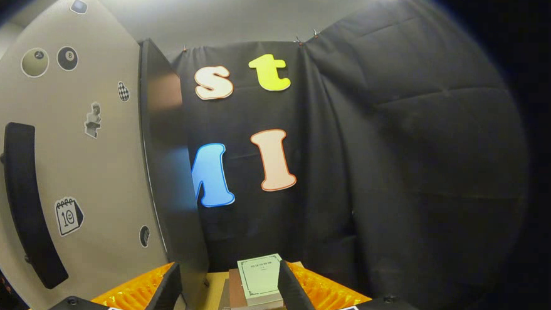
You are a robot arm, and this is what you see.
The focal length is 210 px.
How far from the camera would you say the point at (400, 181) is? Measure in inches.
Approximately 26.2 inches
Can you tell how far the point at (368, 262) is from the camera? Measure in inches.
Approximately 27.3 inches
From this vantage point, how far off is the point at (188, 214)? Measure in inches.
Approximately 20.1 inches
